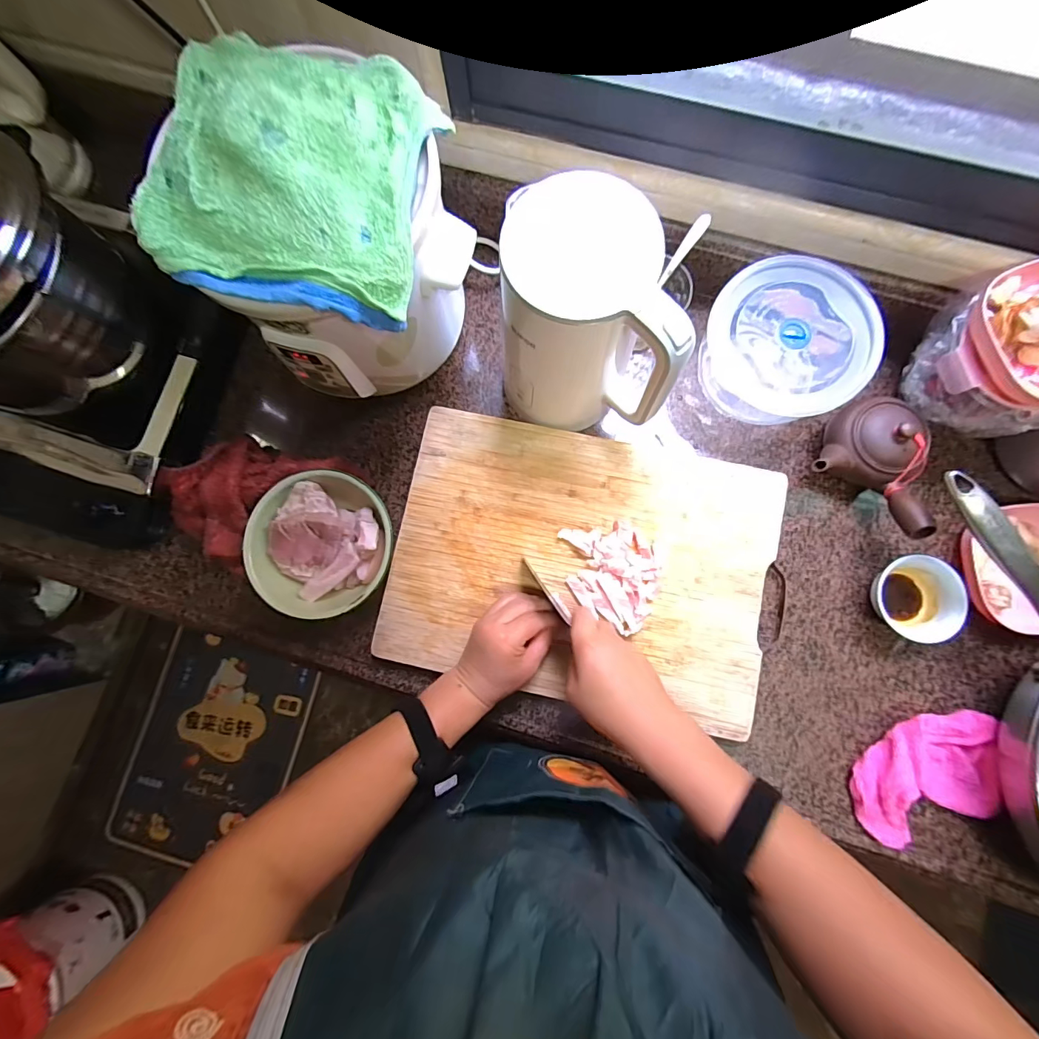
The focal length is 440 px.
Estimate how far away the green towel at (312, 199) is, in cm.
35.2
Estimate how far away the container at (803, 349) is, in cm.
51.9
